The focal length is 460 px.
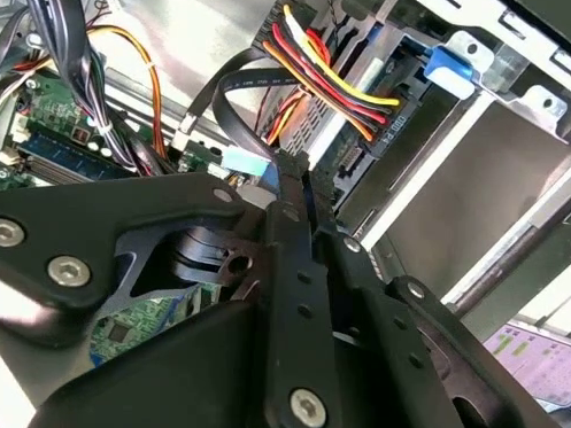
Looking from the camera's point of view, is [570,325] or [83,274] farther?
[570,325]

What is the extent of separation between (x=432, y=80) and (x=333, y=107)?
3.3cm

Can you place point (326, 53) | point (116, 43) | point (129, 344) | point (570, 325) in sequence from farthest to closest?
point (570, 325), point (129, 344), point (116, 43), point (326, 53)

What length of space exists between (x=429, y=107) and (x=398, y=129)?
1.8cm

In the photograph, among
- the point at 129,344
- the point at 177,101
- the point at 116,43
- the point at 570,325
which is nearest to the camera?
the point at 116,43

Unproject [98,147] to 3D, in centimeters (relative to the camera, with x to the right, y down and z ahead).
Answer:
(-12.5, -4.4, 29.7)

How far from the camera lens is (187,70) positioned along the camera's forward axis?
0.986 ft

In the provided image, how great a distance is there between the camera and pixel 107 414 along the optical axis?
57 mm

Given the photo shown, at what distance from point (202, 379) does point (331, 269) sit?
0.055m

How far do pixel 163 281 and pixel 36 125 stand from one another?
0.240 m

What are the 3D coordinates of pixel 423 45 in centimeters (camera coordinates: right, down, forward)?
(4.6, -5.7, 15.7)

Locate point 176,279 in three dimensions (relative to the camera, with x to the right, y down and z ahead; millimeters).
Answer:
(-27, 16, 113)

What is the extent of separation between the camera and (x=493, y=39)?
0.154 meters

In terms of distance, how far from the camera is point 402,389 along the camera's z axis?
7.6cm

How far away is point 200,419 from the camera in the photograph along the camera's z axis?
63mm

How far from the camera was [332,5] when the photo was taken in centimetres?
28.2

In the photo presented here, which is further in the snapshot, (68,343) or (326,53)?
(326,53)

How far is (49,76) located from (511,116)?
27.2cm

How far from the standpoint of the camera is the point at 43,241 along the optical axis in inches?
2.85

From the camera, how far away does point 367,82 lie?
6.53 inches

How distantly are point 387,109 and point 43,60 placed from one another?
0.205 meters

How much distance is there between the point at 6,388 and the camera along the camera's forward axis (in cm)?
6.3

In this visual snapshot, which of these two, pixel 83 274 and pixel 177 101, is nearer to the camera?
pixel 83 274
